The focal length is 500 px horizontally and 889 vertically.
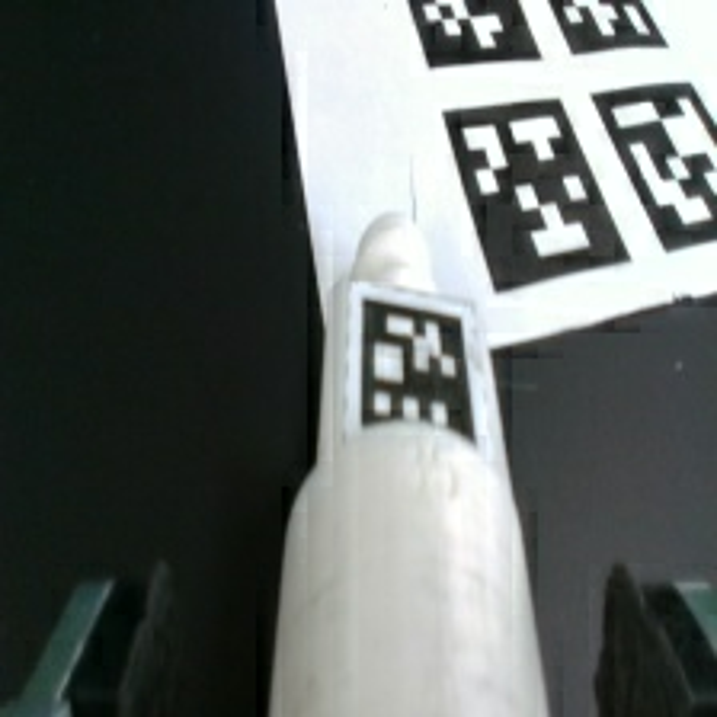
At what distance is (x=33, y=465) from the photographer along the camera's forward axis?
0.367 feet

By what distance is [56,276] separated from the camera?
13.1cm

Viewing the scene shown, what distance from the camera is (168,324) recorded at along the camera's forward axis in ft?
0.426

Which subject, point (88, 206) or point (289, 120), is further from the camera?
point (289, 120)

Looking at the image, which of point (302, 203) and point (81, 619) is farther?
point (302, 203)

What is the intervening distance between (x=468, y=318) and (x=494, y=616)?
0.039m

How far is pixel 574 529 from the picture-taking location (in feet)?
0.400

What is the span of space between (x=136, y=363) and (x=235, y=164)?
0.048m

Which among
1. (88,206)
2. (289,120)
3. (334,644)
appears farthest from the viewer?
(289,120)

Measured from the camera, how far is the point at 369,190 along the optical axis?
15.7 centimetres

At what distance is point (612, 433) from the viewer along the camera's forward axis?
13.3cm

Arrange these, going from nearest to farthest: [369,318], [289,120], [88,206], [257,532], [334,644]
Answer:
[334,644] < [369,318] < [257,532] < [88,206] < [289,120]

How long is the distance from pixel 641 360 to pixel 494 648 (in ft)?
0.346

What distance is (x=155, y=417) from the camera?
0.120 m

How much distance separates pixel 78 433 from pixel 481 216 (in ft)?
0.380

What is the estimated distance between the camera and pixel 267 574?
109 millimetres

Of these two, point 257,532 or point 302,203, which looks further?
point 302,203

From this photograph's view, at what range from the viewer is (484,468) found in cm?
7.6

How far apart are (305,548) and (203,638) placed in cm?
4.3

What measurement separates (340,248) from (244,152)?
36 mm

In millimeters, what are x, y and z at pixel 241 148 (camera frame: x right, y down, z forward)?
(-38, -36, 157)

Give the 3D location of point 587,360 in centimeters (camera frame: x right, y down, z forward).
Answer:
(6.2, 0.1, 14.2)

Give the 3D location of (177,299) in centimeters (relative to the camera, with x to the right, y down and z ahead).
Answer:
(-4.9, -0.8, 13.3)
